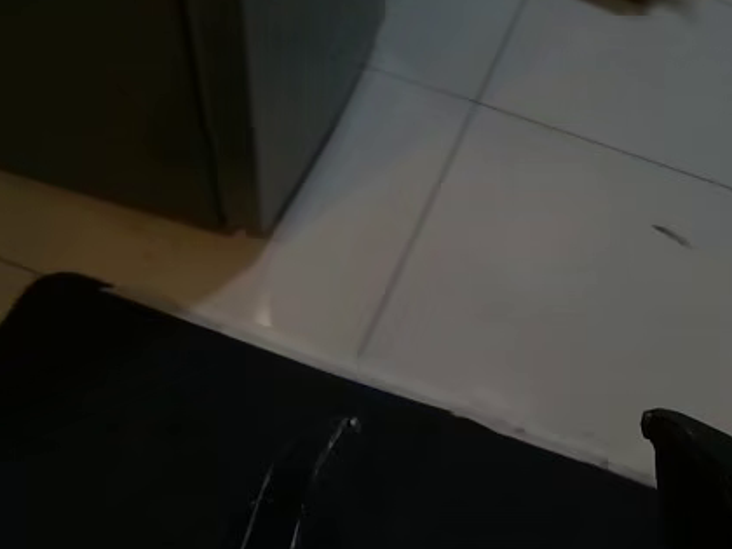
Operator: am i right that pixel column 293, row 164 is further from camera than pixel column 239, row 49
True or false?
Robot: True.
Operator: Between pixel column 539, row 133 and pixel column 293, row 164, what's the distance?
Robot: ~42.2 centimetres.
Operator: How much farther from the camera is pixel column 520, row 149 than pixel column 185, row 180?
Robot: ~20.3 centimetres.
